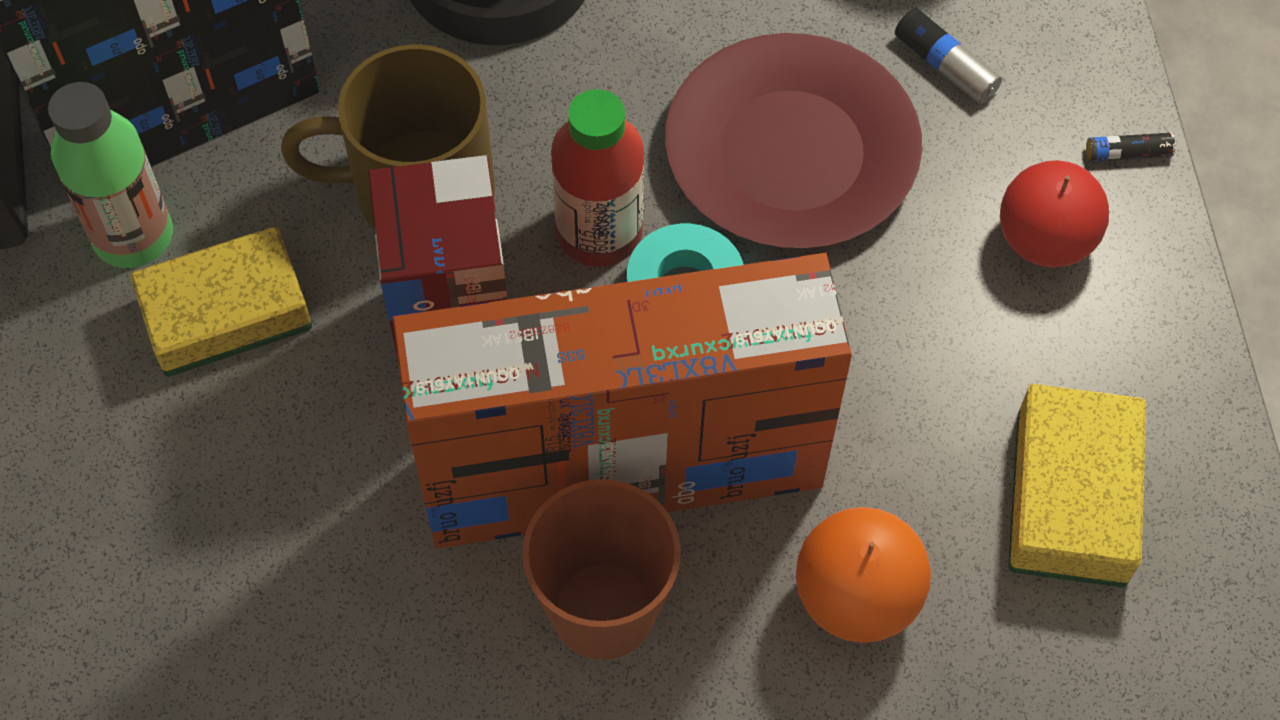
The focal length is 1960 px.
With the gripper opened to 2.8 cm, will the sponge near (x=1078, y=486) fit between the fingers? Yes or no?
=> no
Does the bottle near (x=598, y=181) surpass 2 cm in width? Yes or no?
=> yes
